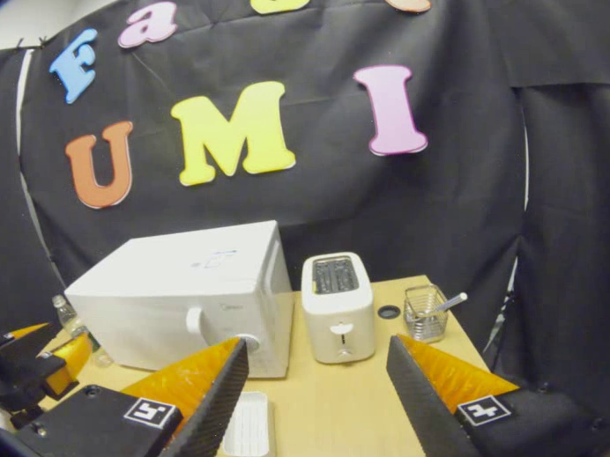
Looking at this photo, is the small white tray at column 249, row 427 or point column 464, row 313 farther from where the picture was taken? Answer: Point column 464, row 313
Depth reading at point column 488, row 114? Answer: 677 millimeters
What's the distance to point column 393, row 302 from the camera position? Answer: 665 millimeters
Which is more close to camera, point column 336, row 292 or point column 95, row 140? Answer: Point column 336, row 292
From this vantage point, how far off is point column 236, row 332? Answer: 397 millimeters
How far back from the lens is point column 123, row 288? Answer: 407 millimeters
